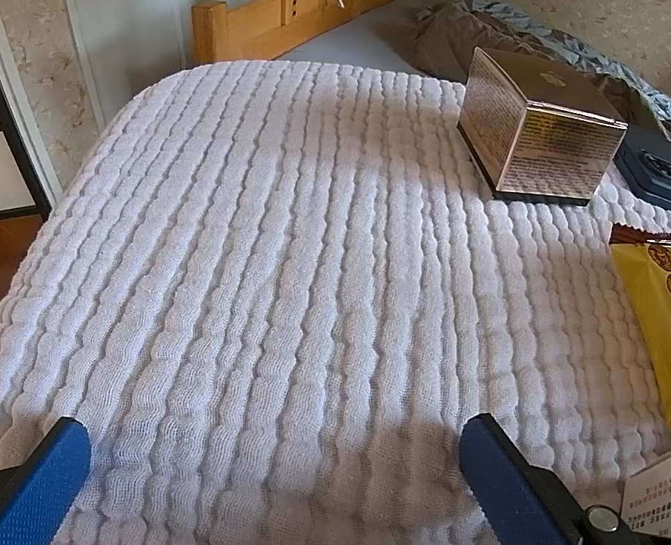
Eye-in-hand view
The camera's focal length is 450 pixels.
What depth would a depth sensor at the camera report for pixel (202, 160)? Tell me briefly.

Looks like 18.1 cm.

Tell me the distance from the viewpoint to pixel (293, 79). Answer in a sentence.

Its depth is about 23.3 cm.

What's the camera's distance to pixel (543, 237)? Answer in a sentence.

It's 17.4 cm away.

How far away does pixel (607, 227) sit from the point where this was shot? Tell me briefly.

18.6 cm or so.

